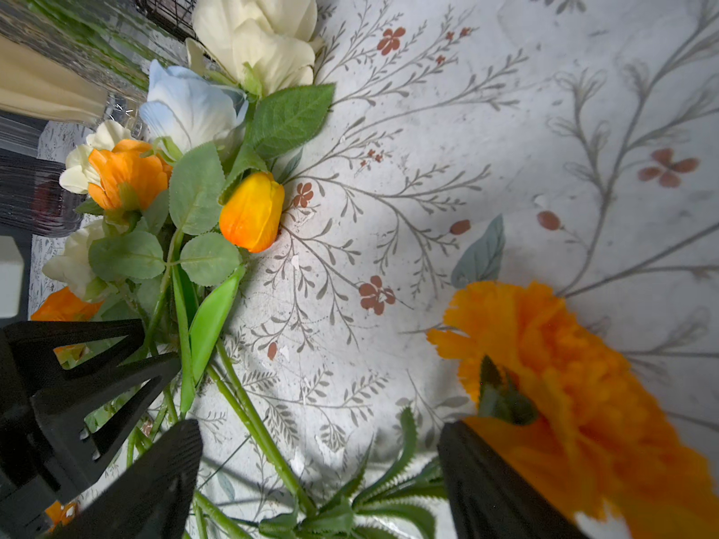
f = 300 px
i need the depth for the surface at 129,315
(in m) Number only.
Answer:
0.23
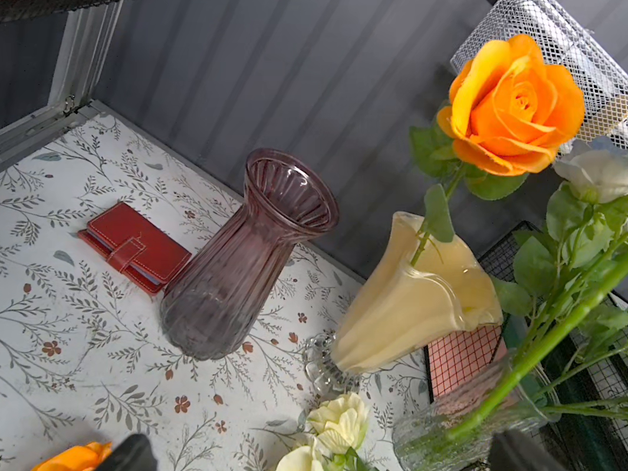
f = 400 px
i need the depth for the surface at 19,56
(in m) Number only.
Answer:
0.49
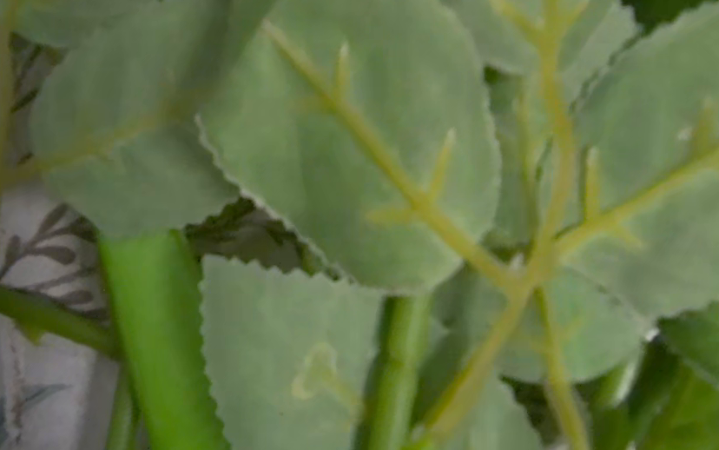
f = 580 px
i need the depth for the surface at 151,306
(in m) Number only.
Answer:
0.08
